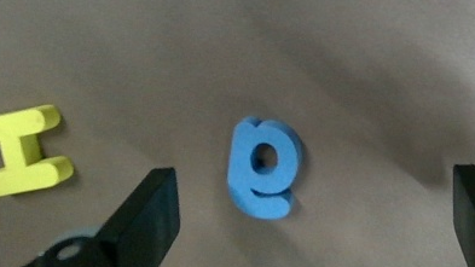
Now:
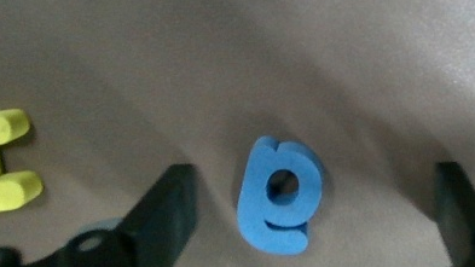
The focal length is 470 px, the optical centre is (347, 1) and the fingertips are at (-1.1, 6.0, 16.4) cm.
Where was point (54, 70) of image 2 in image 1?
[80, 69]
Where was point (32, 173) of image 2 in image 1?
[64, 157]
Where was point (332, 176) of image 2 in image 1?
[310, 149]
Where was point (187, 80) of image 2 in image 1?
[188, 69]
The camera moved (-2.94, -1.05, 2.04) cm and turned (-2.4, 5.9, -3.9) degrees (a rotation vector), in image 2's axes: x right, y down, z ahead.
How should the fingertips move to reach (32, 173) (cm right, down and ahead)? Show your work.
Match in image 1: (64, 157)
Lens distortion: small
Without the rotation = (64, 157) rotated by (2.4, -5.9, 3.9) degrees = (-13, 124)
Disparity in y = 124 − 173 = -49 px
Pixels from centre = 124 − 1 = 123 px
Depth = (focal length × move down − pixels from centre × move ahead) / disparity = (470 × (-1.05) − 123 × 2.04) / (-49) = (-493.5 − 250.92) / (-49) = -744.42 / (-49) = 15.2 cm
Right of the camera = (x − centre x) × depth / focal length = (32 − 347) × 15.2 / 470 = -10.2 cm
Down from the camera = (y − centre y) × depth / focal length = (173 − 1) × 15.2 / 470 = 5.6 cm
Offset = (right, down, depth) − fingertips = (-10.2, 5.6, 15.2) − (-1.1, 6.0, 16.4) = (-9.1, -0.4, -1.2) cm
Between the fingers? no
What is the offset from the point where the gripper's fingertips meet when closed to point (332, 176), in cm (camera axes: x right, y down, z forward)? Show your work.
Match in image 1: (310, 149)
Lens distortion: small
Without the rotation = (310, 149) rotated by (2.4, -5.9, 3.9) degrees = (252, 125)
Disparity in x = 252 − 332 = -80 px
Pixels from centre = 252 − 347 = -95 px
Depth = (focal length × move right − pixels from centre × move ahead) / disparity = (470 × (-2.94) − (-95) × 2.04) / (-80) = (-1381.8 − (-193.8)) / (-80) = -1188 / (-80) = 14.8 cm
Right of the camera = (x − centre x) × depth / focal length = (332 − 347) × 14.8 / 470 = -0.5 cm
Down from the camera = (y − centre y) × depth / focal length = (176 − 1) × 14.8 / 470 = 5.5 cm
Offset = (right, down, depth) − fingertips = (-0.5, 5.5, 14.8) − (-1.1, 6.0, 16.4) = (0.6, -0.5, -1.6) cm
Between the fingers? yes
